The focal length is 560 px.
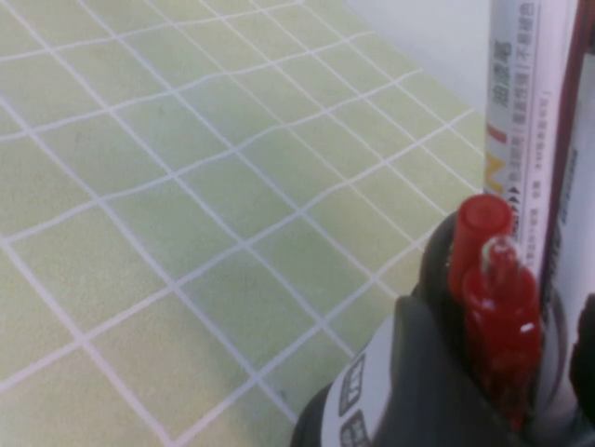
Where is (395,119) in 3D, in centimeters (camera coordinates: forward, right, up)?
(35.1, 6.6, 6.9)

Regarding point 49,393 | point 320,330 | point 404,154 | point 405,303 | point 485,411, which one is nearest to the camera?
point 485,411

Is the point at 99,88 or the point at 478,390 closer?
the point at 478,390

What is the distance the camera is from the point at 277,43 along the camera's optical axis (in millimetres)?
359

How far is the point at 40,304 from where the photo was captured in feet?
0.635

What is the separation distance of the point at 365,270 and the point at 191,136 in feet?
0.348

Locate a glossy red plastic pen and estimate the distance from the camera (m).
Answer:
(502, 326), 0.099 m

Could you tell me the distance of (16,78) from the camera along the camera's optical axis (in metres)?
0.259

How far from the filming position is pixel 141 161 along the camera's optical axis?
0.829ft

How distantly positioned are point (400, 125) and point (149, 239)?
0.613ft

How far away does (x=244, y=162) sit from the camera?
27.6 cm

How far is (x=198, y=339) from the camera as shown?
206mm

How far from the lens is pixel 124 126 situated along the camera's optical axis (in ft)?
0.862

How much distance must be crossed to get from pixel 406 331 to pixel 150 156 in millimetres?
188

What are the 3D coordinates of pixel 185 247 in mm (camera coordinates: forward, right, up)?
(230, -43, -7)

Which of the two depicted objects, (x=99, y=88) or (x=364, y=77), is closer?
(x=99, y=88)

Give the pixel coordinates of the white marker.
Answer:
(525,122)

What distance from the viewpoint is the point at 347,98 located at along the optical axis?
347mm

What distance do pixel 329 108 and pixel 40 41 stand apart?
6.19 inches
